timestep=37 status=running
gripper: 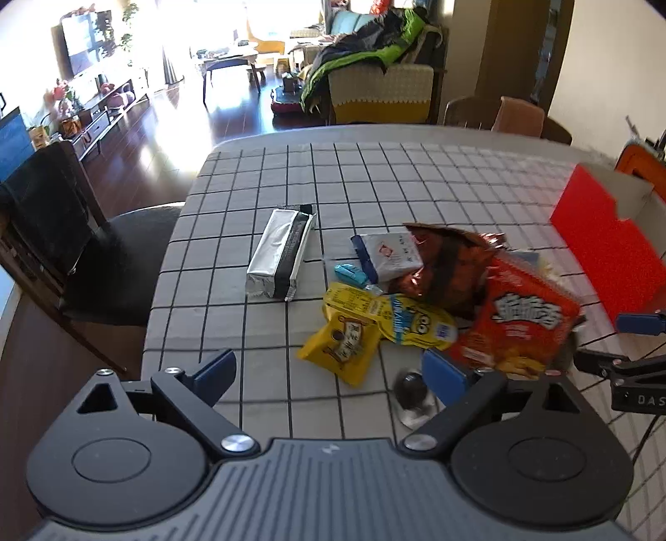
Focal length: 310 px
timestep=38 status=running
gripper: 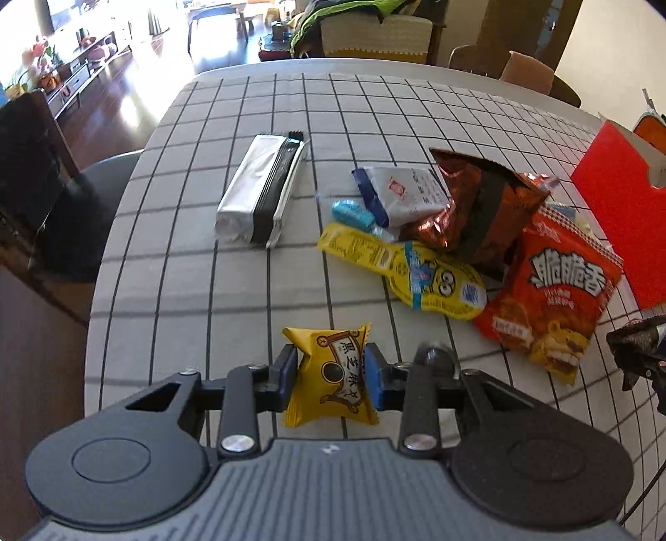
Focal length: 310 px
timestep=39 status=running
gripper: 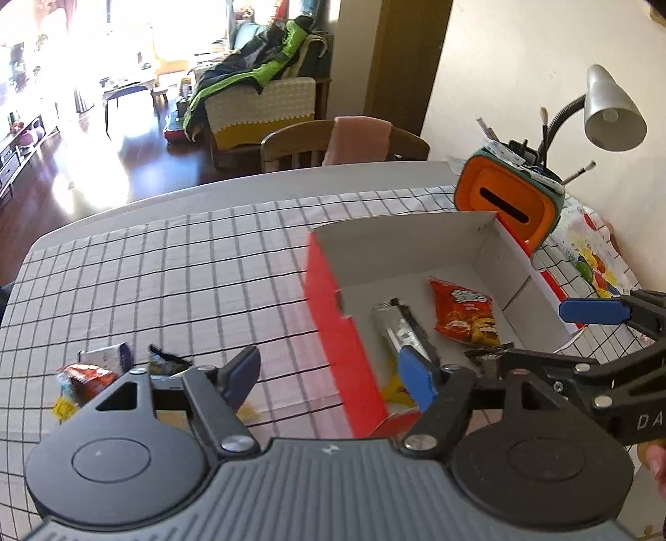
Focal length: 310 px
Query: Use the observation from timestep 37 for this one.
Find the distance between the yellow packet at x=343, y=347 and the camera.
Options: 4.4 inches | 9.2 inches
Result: 9.2 inches
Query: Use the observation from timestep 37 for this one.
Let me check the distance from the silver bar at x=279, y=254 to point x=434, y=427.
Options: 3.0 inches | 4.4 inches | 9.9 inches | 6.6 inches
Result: 9.9 inches
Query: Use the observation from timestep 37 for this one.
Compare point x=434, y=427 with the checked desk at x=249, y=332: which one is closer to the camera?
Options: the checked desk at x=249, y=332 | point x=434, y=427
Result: point x=434, y=427
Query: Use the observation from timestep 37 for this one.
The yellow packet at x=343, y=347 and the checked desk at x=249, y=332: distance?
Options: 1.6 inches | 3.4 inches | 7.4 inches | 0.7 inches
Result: 3.4 inches
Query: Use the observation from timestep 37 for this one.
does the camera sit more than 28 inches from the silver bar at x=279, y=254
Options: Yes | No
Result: No
